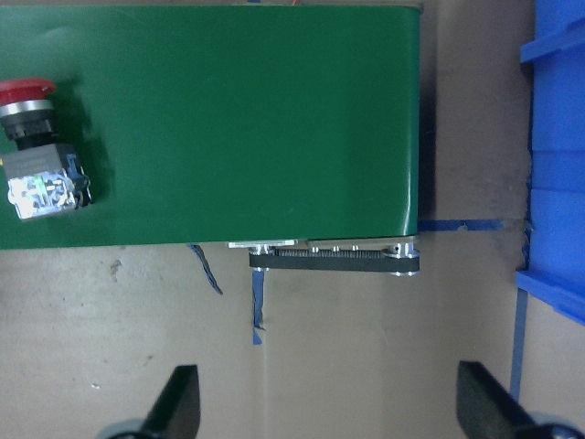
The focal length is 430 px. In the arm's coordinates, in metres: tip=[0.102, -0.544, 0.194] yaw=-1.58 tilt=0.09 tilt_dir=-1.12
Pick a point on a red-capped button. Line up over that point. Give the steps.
Red-capped button: at (31, 89)
Going straight down, the gripper lands at: (290, 269)
Offset right in the image ≈ -0.154 m
Offset up in the image ≈ 0.132 m
Image right, in the arm's axes = (cos(yaw), sin(yaw)) = (cos(-1.58), sin(-1.58)) = (-0.009, -1.000)
Image up, in the arm's axes = (-sin(yaw), cos(yaw)) = (1.000, -0.009)
Move = offset right * image right + offset up * image up = -0.154 * (-0.009, -1.000) + 0.132 * (1.000, -0.009) = (0.133, 0.153) m
Target = tip + move = (0.102, -0.544) + (0.133, 0.153) = (0.235, -0.391) m
Length of the move = sqrt(0.133^2 + 0.153^2) = 0.203 m
Already lined up (within 0.02 m)? 0.203 >= 0.02, so no
